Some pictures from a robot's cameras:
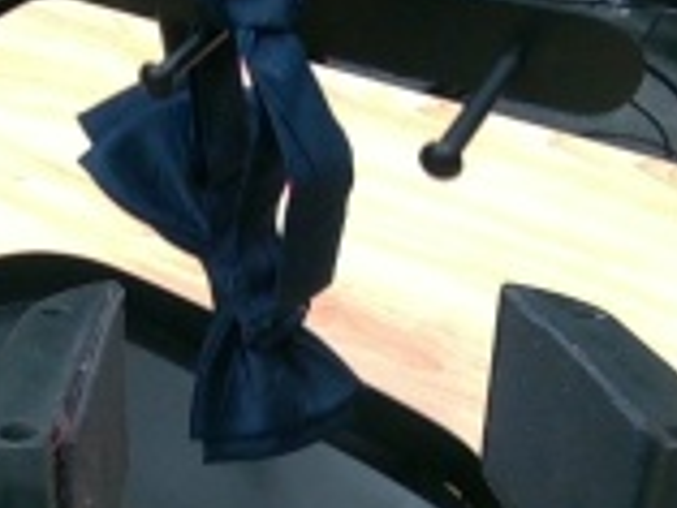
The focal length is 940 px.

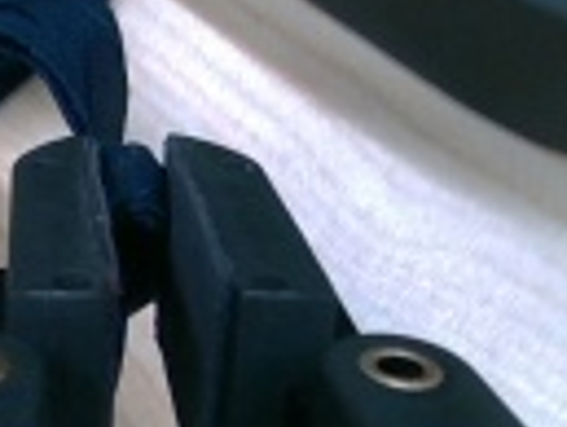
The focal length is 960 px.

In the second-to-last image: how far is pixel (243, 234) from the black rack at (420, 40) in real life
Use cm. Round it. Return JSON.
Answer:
{"answer_cm": 6}
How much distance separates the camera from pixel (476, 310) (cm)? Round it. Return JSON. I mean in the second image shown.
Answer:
{"answer_cm": 15}
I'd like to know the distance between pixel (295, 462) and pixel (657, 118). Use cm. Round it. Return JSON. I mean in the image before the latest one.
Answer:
{"answer_cm": 143}
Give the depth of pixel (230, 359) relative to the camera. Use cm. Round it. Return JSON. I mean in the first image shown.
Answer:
{"answer_cm": 27}
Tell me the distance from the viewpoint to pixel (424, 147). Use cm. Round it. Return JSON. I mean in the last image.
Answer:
{"answer_cm": 16}
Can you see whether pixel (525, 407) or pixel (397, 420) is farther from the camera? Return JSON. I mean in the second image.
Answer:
{"answer": "pixel (525, 407)"}
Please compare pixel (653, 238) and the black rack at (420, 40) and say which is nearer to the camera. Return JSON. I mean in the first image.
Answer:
{"answer": "black rack at (420, 40)"}
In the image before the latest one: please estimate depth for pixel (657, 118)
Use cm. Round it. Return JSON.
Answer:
{"answer_cm": 163}
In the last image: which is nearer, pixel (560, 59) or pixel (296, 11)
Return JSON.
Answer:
{"answer": "pixel (560, 59)"}
